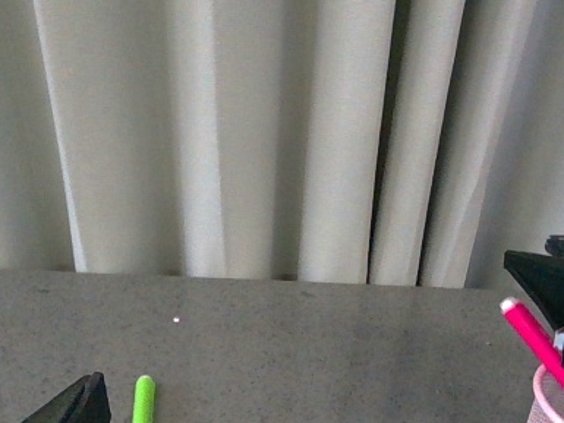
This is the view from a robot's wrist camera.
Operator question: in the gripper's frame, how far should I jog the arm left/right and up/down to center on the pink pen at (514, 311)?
Right 11.2 cm, then down 9.9 cm.
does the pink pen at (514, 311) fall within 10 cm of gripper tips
No.
